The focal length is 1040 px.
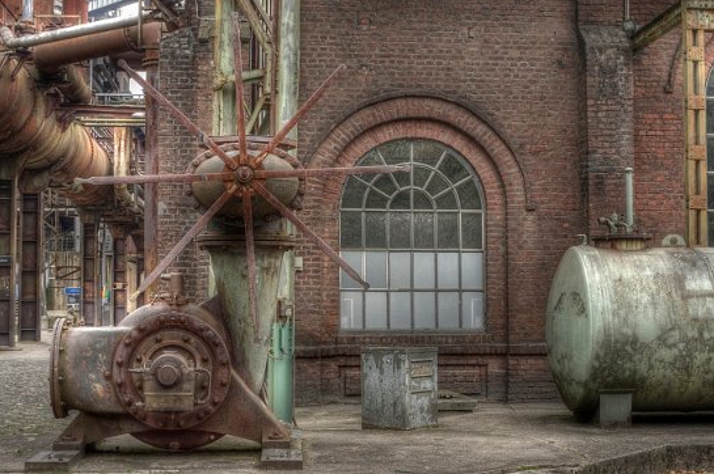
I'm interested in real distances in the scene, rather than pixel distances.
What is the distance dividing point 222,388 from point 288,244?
1.23 m

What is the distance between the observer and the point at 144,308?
23.9ft

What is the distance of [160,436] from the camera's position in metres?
7.31

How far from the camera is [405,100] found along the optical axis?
1197cm

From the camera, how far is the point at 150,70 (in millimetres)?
16039

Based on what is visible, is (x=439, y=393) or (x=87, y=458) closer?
(x=87, y=458)

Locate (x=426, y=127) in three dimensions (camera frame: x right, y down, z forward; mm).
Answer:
(810, -1275, 12041)

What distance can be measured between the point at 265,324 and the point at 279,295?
2.27 m

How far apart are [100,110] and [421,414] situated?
1385 centimetres

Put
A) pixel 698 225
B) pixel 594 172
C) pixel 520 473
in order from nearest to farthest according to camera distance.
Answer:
pixel 520 473 < pixel 698 225 < pixel 594 172

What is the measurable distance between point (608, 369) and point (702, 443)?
1.11 m

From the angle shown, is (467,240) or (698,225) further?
(467,240)

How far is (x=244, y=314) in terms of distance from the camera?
753 cm

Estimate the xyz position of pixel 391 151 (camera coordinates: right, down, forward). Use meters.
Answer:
(0.40, -1.00, 12.11)

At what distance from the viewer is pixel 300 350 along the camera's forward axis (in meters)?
11.5

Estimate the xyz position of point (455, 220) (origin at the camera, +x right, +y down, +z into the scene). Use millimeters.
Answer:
(1161, -193, 12188)

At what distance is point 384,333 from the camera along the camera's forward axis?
1198 centimetres

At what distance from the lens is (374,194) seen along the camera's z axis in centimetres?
1214

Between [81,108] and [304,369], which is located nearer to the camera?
[304,369]

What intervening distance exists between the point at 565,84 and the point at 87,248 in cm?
2046

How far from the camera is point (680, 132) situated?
12182 millimetres

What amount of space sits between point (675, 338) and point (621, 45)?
14.2 ft

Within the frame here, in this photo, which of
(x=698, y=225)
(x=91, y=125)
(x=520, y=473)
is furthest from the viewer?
(x=91, y=125)
